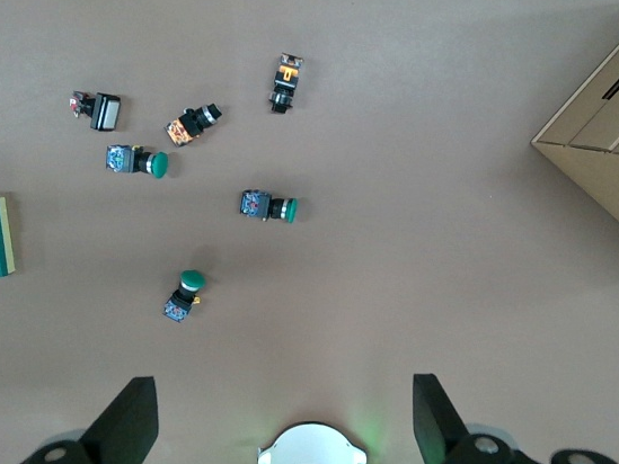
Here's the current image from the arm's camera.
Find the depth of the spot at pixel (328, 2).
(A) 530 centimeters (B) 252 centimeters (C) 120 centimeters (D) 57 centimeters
D
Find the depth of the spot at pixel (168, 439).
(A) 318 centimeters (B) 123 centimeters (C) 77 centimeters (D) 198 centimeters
C
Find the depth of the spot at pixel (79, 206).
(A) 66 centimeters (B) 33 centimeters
A
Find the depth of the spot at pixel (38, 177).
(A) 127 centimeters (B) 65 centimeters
B
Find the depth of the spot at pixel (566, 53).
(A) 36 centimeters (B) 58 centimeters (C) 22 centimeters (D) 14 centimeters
B
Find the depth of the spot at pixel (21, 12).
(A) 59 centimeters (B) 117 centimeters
A
